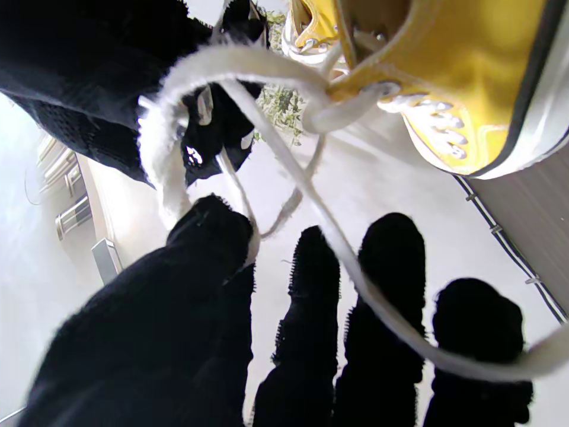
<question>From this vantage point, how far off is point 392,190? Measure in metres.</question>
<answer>0.441</answer>
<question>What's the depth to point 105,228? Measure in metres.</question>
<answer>0.582</answer>
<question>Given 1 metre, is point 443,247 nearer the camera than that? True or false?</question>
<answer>true</answer>
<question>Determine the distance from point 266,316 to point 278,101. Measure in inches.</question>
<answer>13.0</answer>
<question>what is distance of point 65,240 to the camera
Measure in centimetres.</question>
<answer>61.9</answer>
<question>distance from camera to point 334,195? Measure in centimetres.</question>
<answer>46.8</answer>
